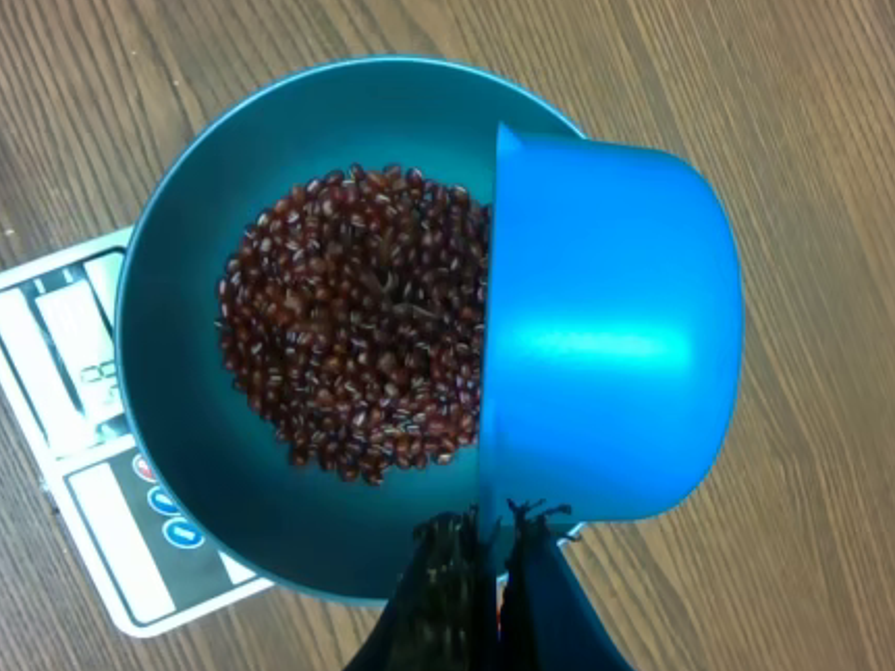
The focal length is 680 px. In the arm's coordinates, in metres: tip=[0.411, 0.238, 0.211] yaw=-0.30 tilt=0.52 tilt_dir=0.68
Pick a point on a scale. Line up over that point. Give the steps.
Scale: pixel (165, 576)
Spot straight below the gripper: (377, 395)
Offset right in the picture ≈ -0.079 m
Offset up in the picture ≈ -0.074 m
Picture right, in the arm's axes = (cos(yaw), sin(yaw)) = (cos(-0.30), sin(-0.30)) = (0.955, -0.296)
Picture up, in the arm's axes = (-sin(yaw), cos(yaw)) = (0.296, 0.955)
Move = offset right · picture right + offset up · picture up = -0.079 · (0.955, -0.296) + (-0.074) · (0.296, 0.955) = (-0.097, -0.047) m
Target = tip + move = (0.411, 0.238) + (-0.097, -0.047) = (0.314, 0.191) m
Length of the move = √((-0.097)² + (-0.047)²) = 0.108 m
Lined up before the move (within 0.02 m)? 0.108 ≥ 0.02, so no
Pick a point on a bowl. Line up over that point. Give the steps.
Bowl: pixel (410, 111)
Spot straight below the gripper: (377, 395)
Offset right in the picture ≈ 0.008 m
Offset up in the picture ≈ 0.100 m
Picture right, in the arm's axes = (cos(yaw), sin(yaw)) = (cos(-0.30), sin(-0.30)) = (0.955, -0.296)
Picture up, in the arm's axes = (-sin(yaw), cos(yaw)) = (0.296, 0.955)
Move = offset right · picture right + offset up · picture up = 0.008 · (0.955, -0.296) + 0.100 · (0.296, 0.955) = (0.037, 0.093) m
Target = tip + move = (0.411, 0.238) + (0.037, 0.093) = (0.448, 0.331) m
Length of the move = √(0.037² + 0.093²) = 0.100 m
Lined up before the move (within 0.02 m)? 0.100 ≥ 0.02, so no
